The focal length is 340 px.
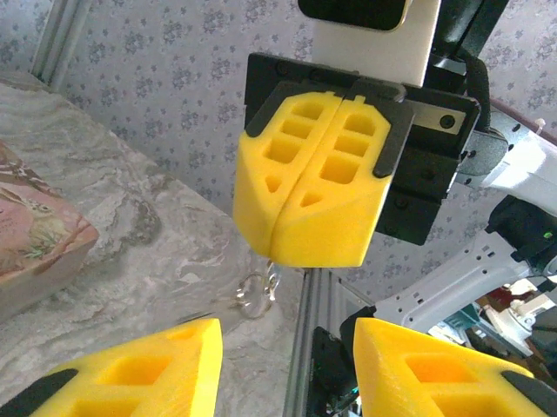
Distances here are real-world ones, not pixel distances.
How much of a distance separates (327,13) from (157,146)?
2.334 ft

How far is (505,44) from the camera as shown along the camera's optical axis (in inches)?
23.49

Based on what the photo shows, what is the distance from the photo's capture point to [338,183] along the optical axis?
99mm

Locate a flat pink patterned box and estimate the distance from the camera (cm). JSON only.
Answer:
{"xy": [35, 235], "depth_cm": 32.7}

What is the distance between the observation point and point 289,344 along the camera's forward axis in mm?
559

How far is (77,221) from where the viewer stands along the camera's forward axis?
371 mm

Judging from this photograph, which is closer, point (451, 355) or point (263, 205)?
point (451, 355)

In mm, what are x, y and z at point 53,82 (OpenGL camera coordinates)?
(-498, 274, -733)

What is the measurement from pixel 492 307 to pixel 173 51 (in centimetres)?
137.6

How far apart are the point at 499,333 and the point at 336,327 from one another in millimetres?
882

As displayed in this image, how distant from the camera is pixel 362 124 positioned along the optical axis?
120mm

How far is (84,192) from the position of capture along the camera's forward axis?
0.529 meters

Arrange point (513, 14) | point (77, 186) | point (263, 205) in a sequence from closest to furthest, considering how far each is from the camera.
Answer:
point (263, 205) → point (77, 186) → point (513, 14)

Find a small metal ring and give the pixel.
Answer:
(254, 294)

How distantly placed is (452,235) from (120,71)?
803mm

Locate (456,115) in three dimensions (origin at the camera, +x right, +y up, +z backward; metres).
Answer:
(0.073, 0.039, -0.142)

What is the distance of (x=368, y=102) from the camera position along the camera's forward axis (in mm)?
124

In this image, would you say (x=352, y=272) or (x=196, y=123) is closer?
(x=196, y=123)

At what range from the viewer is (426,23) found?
0.410ft
